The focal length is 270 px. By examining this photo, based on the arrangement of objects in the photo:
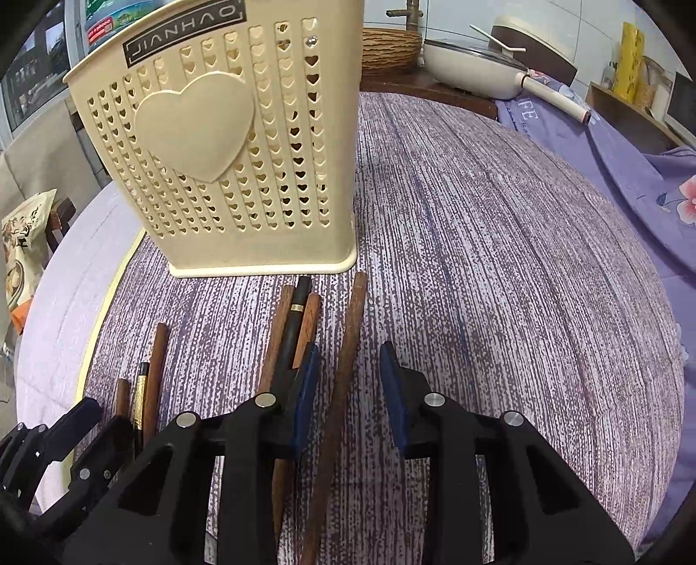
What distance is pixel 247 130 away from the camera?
0.284 feet

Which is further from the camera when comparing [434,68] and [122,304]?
[434,68]

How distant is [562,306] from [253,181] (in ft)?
0.664

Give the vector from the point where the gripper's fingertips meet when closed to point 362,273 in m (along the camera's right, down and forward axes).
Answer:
(0.007, -0.040, 0.025)

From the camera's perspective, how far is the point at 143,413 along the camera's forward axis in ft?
0.326

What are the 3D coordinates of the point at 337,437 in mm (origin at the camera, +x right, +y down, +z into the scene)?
(-4, 70, 104)

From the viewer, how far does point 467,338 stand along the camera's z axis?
0.133 meters

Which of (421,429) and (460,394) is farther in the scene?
(460,394)

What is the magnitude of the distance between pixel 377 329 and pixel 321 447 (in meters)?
0.066

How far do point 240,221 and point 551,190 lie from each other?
0.314m

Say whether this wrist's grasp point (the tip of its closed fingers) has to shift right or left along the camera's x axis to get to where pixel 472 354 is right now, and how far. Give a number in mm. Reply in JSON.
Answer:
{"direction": "right", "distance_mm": 65}

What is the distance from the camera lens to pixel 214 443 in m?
0.060

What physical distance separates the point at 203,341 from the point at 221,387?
3.0cm

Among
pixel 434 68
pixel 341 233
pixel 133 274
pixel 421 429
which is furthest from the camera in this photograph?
pixel 434 68

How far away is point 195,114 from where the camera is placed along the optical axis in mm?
76

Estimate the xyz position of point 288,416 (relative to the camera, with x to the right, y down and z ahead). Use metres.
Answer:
(-0.018, 0.042, 0.073)

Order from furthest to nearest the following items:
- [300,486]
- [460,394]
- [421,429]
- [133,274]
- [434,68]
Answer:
[434,68]
[133,274]
[460,394]
[300,486]
[421,429]

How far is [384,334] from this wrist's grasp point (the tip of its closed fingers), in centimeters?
2.1

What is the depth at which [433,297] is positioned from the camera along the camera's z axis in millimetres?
149

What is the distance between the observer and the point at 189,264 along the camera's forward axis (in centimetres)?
15.5

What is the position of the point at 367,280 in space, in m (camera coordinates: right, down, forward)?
(0.012, 0.000, 0.154)

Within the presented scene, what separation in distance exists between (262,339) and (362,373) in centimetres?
5.5

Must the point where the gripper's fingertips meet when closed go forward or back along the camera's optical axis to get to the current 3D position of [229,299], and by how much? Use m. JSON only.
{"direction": "forward", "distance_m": 0.021}

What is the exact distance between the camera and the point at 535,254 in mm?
168

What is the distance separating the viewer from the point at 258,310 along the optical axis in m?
0.145

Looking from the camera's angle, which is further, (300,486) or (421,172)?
(421,172)
